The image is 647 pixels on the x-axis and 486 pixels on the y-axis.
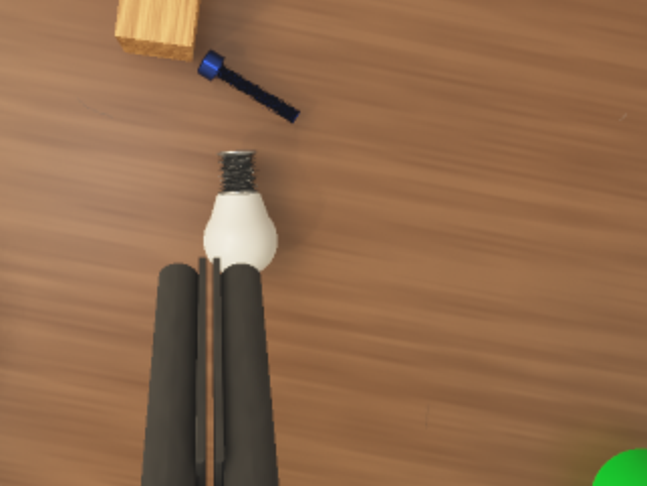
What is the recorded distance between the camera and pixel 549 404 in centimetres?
25.6

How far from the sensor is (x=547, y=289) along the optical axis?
0.251 meters

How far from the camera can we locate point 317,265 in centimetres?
23.5

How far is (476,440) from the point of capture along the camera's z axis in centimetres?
25.3

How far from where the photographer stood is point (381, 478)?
0.813ft

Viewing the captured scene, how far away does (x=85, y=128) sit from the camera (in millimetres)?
214

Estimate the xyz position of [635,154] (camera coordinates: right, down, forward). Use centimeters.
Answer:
(10.6, -3.1, 25.2)

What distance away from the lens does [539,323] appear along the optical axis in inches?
9.92

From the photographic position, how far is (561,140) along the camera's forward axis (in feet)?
0.807
